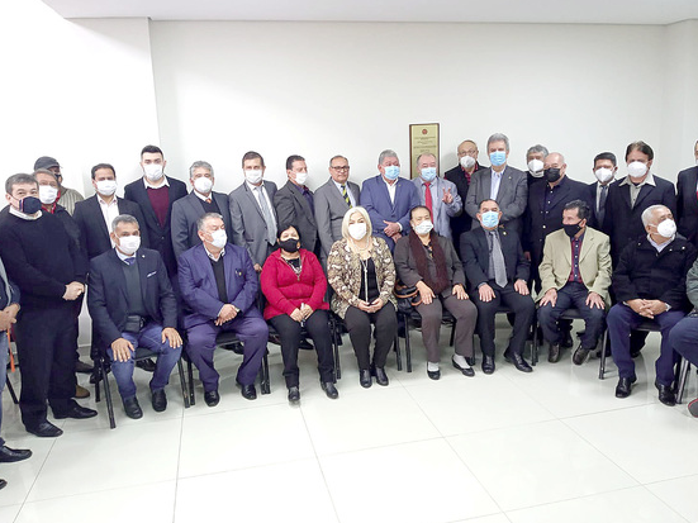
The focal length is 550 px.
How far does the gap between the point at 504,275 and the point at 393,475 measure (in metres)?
2.13

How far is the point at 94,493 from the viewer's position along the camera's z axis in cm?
296

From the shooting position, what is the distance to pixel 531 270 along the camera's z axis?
194 inches

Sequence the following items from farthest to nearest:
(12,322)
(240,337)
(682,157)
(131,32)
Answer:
(682,157)
(131,32)
(240,337)
(12,322)

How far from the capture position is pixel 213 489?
2.96 metres

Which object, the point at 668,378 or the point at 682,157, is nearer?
the point at 668,378

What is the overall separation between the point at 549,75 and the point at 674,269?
2.92 metres

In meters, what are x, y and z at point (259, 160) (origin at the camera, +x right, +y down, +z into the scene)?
(-0.78, -0.88, 4.76)

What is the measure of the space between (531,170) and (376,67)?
6.04 ft

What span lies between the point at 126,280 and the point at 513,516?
2806 mm

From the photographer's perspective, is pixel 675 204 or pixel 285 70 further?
pixel 285 70

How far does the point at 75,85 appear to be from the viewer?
483 centimetres

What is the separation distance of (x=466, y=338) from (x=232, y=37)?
11.4 feet

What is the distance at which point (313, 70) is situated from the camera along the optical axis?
17.6ft

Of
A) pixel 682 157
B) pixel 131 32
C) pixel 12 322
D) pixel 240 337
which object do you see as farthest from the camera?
pixel 682 157

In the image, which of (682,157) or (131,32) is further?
(682,157)

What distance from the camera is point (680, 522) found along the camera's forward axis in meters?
2.56

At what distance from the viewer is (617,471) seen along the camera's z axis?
9.80 ft

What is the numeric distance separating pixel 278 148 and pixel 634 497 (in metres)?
4.09

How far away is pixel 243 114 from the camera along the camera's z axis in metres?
5.29

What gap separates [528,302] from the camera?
14.4ft

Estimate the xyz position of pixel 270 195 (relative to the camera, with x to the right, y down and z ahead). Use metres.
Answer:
(-0.70, -0.59, 4.89)

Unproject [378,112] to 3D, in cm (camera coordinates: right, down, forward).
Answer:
(30, -152, 559)
